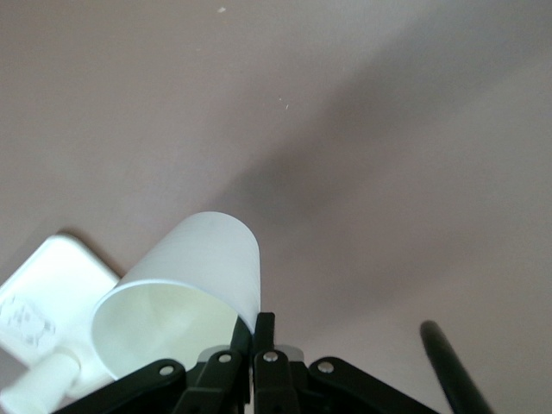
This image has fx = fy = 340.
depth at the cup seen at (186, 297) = 201 millimetres
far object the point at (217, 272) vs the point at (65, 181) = The point at (65, 181)
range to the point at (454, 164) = 307 millimetres
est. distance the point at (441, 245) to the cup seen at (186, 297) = 267 millimetres
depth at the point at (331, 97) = 301 millimetres
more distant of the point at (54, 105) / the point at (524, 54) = The point at (54, 105)
